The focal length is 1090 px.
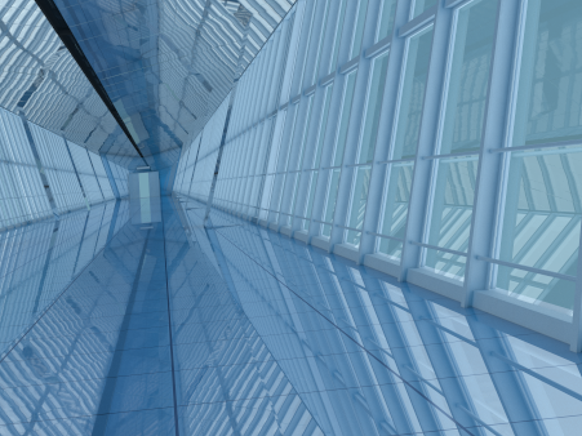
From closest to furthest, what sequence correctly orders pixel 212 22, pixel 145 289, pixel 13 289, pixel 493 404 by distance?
1. pixel 493 404
2. pixel 145 289
3. pixel 13 289
4. pixel 212 22

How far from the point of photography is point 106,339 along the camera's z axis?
7.70 metres

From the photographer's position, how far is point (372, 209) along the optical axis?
38.6 ft

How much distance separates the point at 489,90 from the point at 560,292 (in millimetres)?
19318

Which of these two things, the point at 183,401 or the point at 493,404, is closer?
the point at 493,404

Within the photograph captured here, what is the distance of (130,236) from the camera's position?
2314 centimetres

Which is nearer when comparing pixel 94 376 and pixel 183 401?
pixel 183 401

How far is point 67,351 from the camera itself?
7315 mm

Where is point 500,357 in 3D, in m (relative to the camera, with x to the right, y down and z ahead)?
(0.98, 0.60, 5.81)

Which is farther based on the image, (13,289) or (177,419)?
(13,289)

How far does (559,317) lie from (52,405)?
2.57 meters

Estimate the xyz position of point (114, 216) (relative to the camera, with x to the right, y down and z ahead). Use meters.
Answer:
(-6.48, -0.05, 42.54)

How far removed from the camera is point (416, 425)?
15.0 feet

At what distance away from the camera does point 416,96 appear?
23.0 metres

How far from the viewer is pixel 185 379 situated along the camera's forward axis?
5.94m

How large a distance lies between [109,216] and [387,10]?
2064 centimetres

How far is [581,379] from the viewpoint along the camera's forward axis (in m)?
5.13

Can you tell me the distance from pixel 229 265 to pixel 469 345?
7.16m

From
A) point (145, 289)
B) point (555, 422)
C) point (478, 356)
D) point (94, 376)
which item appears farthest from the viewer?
point (145, 289)

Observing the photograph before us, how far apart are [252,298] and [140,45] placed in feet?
49.5

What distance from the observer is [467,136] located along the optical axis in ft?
76.4

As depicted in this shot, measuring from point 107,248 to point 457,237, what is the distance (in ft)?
23.1

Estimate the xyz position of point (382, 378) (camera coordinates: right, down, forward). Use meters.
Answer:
(0.40, 0.66, 5.54)
